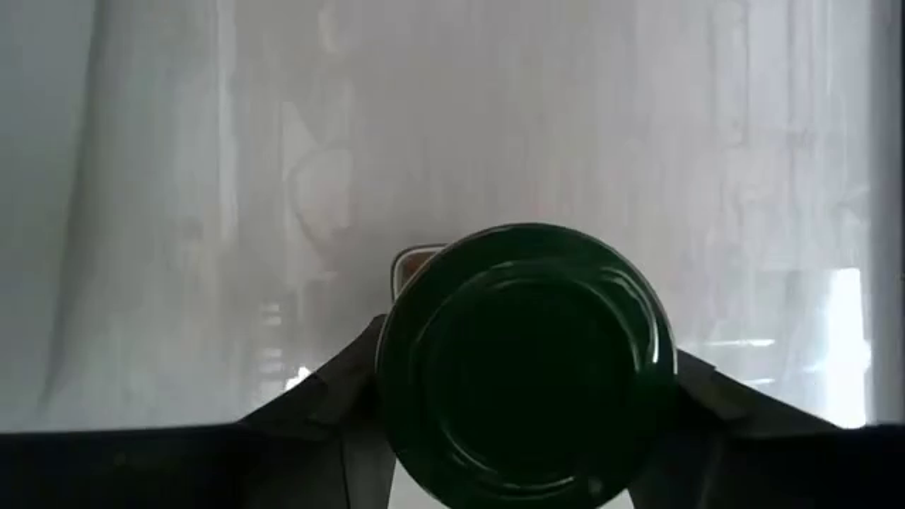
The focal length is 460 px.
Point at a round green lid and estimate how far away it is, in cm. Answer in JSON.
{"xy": [526, 354], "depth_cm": 7.1}
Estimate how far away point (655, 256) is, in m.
0.195
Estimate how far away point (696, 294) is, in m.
0.199
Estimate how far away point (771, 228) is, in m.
0.208
